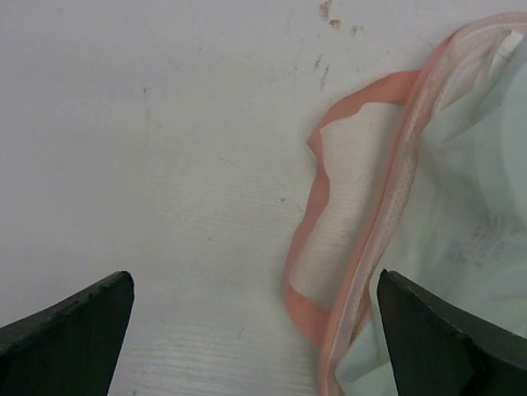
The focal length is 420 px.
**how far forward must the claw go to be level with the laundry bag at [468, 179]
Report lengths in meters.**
Approximately 0.095 meters

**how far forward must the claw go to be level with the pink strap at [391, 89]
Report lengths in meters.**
Approximately 0.172 meters

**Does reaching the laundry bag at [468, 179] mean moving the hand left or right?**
Right

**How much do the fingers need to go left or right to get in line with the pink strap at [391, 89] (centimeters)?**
Right: 8.3 centimeters

